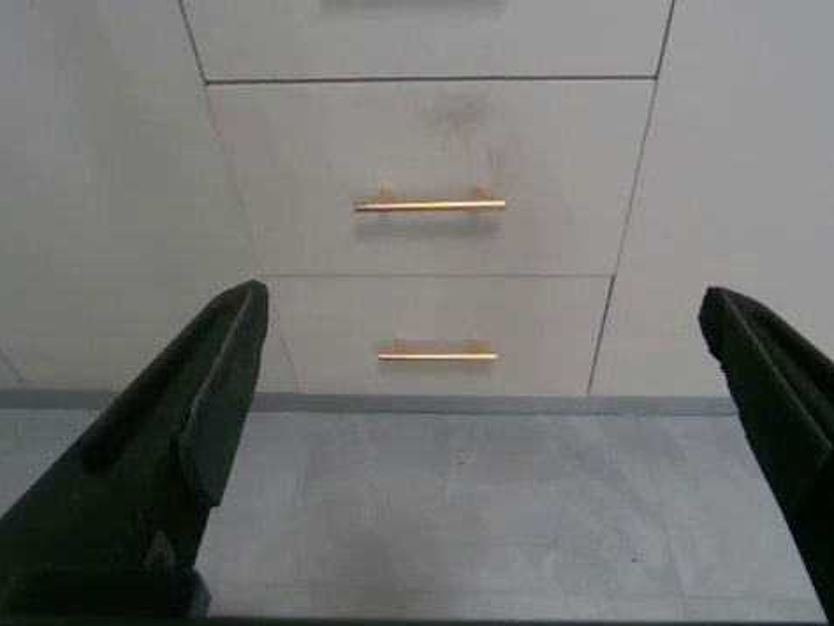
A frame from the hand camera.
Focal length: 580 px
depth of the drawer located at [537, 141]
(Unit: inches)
21.8 inches
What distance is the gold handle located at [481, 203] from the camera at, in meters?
0.585 meters
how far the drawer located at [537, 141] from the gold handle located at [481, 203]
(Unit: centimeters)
8.1 centimeters
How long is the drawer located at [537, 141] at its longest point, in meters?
0.403 meters
